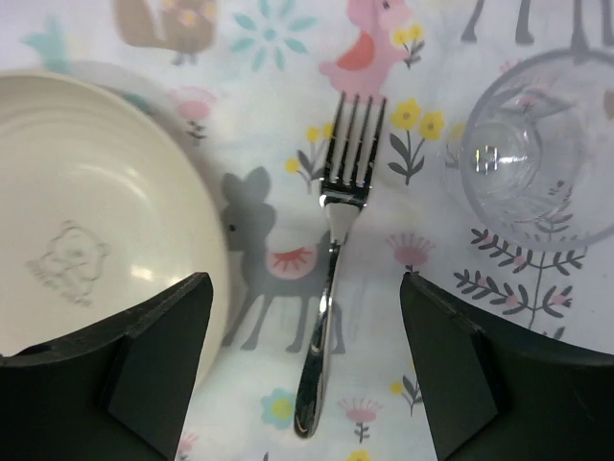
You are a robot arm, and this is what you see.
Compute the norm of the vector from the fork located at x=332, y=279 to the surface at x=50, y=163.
About 16.6 centimeters.
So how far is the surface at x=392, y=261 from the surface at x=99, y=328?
It comes to 14.5 centimeters.
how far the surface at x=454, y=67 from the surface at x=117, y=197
18.5 centimeters or so.
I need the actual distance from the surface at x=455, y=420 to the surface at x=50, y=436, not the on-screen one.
I'd say 8.7 centimeters.
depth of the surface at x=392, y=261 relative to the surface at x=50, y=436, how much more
Approximately 13.8 centimeters.
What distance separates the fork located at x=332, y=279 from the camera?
It's roughly 20.3 centimeters from the lens.
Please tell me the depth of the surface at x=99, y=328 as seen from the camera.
Its depth is about 9.0 centimeters.
